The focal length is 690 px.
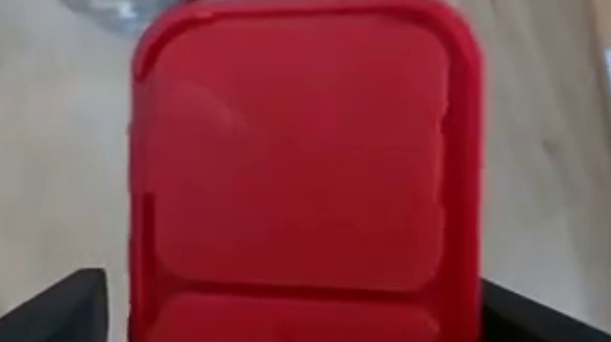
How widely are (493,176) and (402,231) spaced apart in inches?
3.33

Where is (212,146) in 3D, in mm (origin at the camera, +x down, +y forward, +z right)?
(-3, 92, -13)

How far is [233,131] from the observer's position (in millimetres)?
92

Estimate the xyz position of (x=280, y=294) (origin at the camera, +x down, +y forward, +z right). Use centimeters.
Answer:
(1.6, 9.2, -0.4)

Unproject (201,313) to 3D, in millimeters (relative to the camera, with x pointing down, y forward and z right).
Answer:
(20, 93, -14)

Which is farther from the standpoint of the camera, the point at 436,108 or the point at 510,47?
the point at 510,47

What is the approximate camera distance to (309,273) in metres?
0.09

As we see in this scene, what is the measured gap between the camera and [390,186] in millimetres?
90

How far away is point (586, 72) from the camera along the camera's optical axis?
166 millimetres

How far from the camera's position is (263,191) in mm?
92

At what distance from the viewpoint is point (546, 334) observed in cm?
8.4

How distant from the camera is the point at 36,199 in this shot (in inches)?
7.11

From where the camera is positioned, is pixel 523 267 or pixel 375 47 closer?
pixel 375 47

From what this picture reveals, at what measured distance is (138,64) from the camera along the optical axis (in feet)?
0.31

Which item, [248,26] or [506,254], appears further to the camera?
[506,254]

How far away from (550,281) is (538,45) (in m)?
0.06

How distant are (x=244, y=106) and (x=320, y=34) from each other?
14mm

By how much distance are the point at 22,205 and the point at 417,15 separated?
0.13 meters

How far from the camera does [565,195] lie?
167mm
